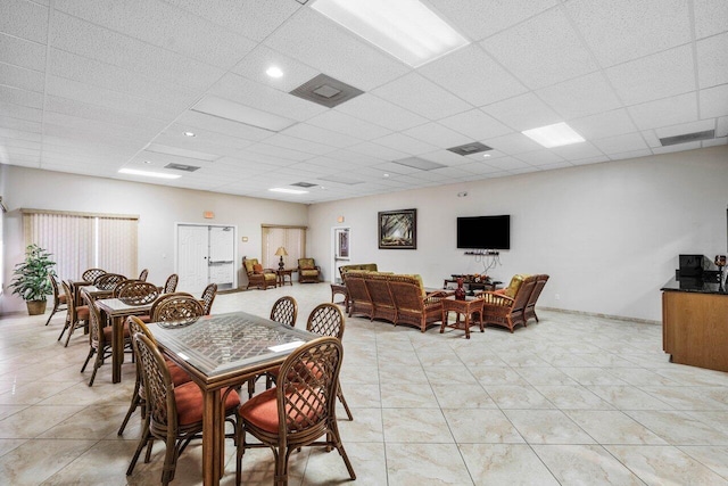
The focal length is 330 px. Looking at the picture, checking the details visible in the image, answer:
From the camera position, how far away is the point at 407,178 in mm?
7609

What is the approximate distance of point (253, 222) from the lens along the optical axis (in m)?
10.6

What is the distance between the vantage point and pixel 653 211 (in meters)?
5.63

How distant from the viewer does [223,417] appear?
178 centimetres

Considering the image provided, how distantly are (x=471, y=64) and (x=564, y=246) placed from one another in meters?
5.18

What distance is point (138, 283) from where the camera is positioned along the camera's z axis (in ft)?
14.8

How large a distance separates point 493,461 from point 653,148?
5655 mm

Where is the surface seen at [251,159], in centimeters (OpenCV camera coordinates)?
(-201, -149, 590)

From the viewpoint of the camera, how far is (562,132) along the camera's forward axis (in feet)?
15.1

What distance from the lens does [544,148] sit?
5211mm

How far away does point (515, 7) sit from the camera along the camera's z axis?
2104 millimetres

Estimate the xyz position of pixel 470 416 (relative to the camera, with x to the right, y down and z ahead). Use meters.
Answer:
(0.87, 1.42, 2.69)

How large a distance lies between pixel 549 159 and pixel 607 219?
1587 mm

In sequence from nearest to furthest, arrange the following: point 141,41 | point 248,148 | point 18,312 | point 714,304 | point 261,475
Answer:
1. point 261,475
2. point 141,41
3. point 714,304
4. point 248,148
5. point 18,312

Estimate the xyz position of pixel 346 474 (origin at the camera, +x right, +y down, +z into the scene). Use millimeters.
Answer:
(-109, 1423, 2023)

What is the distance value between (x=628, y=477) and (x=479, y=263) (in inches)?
237

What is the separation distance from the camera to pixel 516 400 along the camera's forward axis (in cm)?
296

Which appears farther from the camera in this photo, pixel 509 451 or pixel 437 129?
pixel 437 129

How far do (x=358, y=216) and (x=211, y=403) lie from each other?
9.20 m

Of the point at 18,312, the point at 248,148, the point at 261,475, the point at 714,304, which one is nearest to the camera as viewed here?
the point at 261,475

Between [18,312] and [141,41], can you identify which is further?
[18,312]

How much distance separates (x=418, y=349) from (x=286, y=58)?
11.9 feet

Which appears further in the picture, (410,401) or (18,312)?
(18,312)
